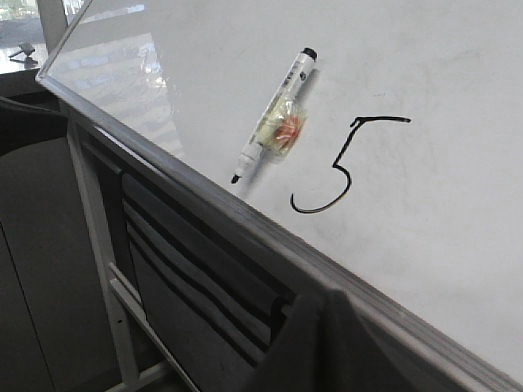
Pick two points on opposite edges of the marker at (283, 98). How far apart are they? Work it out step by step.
Real span ~ 13.1 cm
Edge pixels: (234, 183), (312, 49)
Apparent span = sqrt((312 - 234)**2 + (183 - 49)**2) = 155 px
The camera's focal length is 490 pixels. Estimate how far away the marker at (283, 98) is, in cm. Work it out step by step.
Distance from the camera = focal length * real span / apparent span = 490 * 13.1 / 155 = 41.4 cm
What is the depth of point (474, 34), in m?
0.349
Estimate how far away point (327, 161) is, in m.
0.384
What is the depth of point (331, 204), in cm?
36.6
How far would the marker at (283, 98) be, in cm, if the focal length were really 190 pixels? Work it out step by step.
Distance from the camera = focal length * real span / apparent span = 190 * 13.1 / 155 = 16.1 cm
